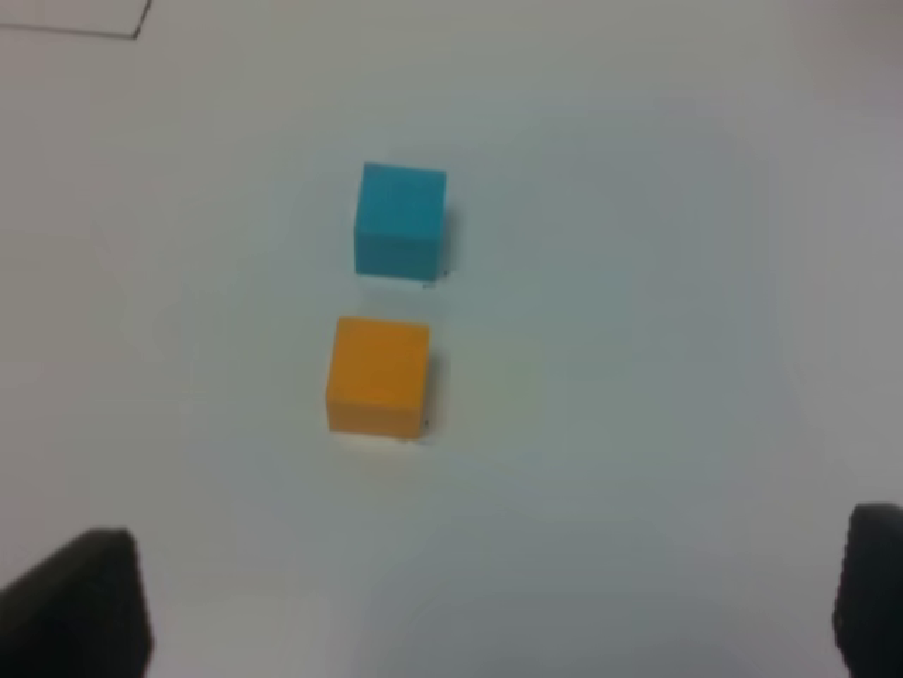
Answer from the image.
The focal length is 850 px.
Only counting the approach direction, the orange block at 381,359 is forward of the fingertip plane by 23 cm.
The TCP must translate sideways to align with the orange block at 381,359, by 3 cm left.
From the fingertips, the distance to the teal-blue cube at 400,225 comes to 29 cm.
